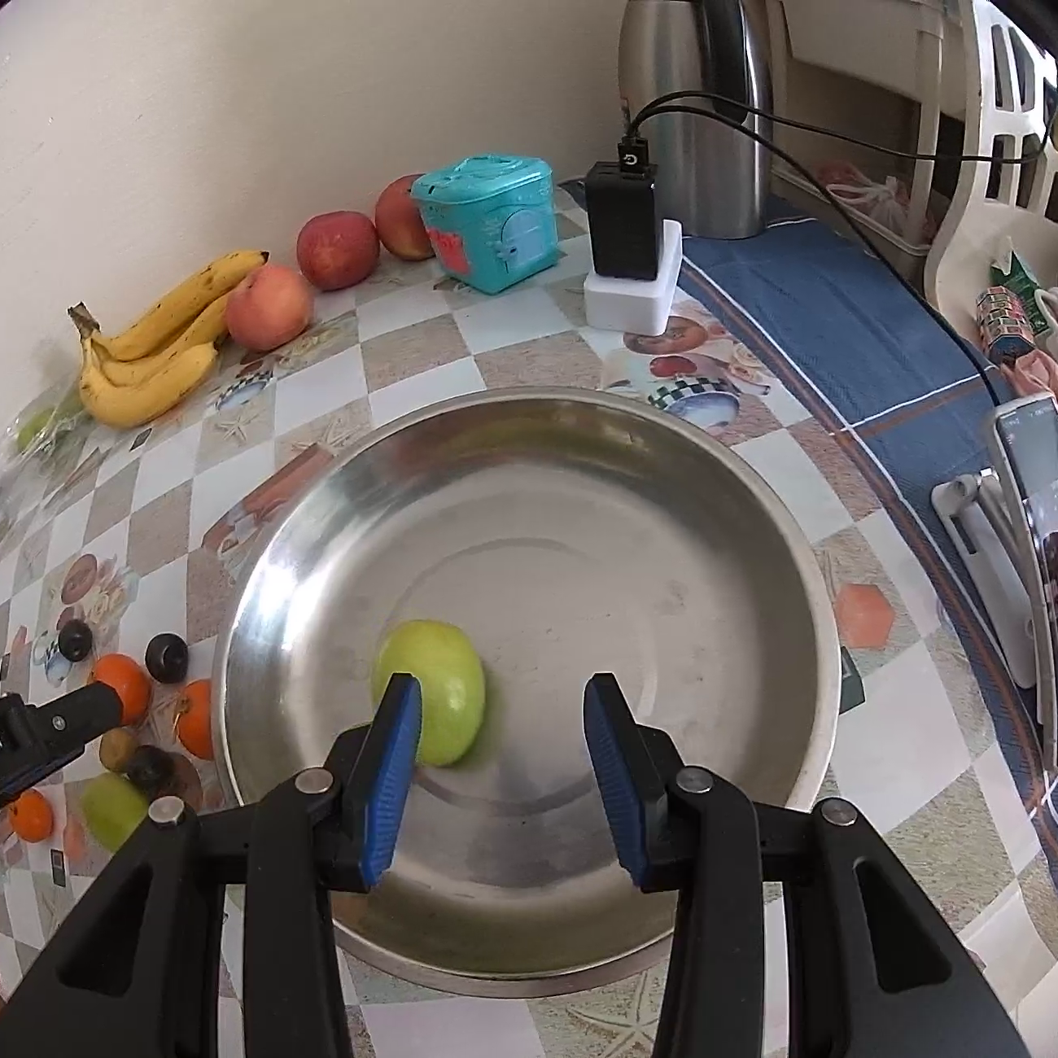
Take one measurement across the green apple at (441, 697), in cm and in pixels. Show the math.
Actual size ≈ 4.6 cm
Endpoints: (391, 630), (473, 740)
Size in pixels = √((473 − 391)² + (740 − 630)²) = 137 px
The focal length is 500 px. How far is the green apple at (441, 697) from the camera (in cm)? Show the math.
Depth = focal length × actual size ÷ size in pixels = 500 × 4.6 ÷ 137 = 16.8 cm
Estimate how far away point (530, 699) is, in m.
0.181
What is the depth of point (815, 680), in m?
0.132
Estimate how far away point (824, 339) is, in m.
0.238
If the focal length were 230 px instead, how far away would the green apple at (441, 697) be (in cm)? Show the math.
Depth = focal length × actual size ÷ size in pixels = 230 × 4.6 ÷ 137 = 7.7 cm
